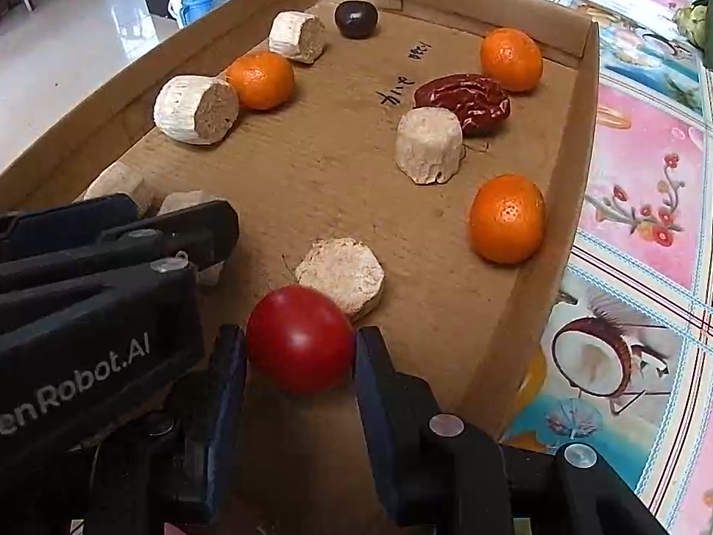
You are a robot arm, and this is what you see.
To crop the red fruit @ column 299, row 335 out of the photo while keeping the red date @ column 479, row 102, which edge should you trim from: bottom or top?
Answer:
Bottom
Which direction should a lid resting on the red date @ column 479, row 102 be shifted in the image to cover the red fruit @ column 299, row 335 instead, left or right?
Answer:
Left
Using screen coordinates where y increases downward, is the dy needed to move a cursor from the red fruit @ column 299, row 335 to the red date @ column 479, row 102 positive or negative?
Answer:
Negative
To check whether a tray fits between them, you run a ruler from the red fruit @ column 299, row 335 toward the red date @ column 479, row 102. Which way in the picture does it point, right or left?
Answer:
Right
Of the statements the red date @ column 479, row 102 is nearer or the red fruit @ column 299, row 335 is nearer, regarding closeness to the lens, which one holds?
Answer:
The red fruit is nearer
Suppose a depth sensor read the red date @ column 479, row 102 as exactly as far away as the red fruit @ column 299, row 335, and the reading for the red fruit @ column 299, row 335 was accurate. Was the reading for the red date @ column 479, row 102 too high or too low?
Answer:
Too low
